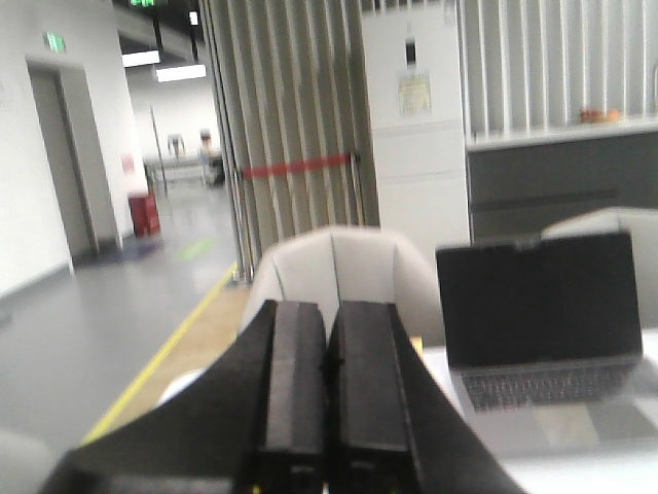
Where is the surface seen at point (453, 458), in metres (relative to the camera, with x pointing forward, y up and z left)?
(0.071, -0.033, -0.017)

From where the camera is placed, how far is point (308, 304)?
116 millimetres

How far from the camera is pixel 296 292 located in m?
1.181

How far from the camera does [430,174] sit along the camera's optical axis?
132.97 inches

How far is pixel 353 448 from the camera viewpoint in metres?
0.071

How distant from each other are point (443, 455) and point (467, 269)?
0.761 meters

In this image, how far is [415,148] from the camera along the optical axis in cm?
335.1

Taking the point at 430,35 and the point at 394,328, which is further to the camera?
the point at 430,35

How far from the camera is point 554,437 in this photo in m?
0.636

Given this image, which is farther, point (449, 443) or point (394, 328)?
point (394, 328)

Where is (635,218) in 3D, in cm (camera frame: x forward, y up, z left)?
(110.8, 1.2, -66.7)

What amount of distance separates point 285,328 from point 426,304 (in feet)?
3.410

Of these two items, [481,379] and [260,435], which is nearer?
[260,435]

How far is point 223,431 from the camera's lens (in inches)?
2.87

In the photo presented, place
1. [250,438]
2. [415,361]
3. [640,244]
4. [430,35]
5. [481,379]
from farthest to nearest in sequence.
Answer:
[430,35] > [640,244] > [481,379] > [415,361] > [250,438]

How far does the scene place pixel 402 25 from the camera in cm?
318.4

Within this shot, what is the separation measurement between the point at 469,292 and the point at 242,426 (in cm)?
77.3

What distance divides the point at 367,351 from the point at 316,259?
1.114 meters

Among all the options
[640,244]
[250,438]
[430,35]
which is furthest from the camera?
[430,35]

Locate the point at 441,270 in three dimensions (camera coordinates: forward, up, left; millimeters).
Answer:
(807, -73, -179)

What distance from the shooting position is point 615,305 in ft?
2.607

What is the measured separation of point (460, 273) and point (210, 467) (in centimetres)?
77.4

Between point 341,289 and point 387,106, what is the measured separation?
2.327m
